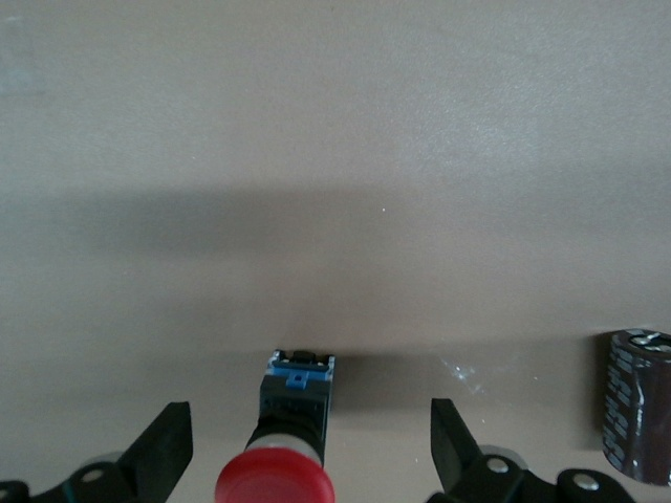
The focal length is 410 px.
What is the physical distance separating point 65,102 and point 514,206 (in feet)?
0.661

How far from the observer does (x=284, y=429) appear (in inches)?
5.59

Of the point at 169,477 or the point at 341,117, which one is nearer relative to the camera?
the point at 169,477

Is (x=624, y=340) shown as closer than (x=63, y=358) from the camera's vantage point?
Yes

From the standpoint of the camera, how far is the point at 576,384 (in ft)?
0.640

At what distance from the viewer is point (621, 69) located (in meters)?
0.164

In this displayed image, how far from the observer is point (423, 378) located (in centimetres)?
19.7

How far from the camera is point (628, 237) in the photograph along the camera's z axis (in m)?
0.179

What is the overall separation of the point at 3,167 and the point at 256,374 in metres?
0.150

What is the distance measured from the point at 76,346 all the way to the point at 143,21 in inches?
6.10

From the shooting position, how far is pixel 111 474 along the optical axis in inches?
4.09

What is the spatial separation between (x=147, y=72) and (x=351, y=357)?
0.514 feet

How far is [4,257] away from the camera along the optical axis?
19.2 cm

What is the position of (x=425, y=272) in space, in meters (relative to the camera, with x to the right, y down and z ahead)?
(0.039, 0.008, 0.186)

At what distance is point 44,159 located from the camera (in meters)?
0.181

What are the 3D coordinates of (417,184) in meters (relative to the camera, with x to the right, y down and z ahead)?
(0.034, -0.031, 0.177)

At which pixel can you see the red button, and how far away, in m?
(275, 479), 0.122 m

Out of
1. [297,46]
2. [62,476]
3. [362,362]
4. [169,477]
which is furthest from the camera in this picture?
[62,476]
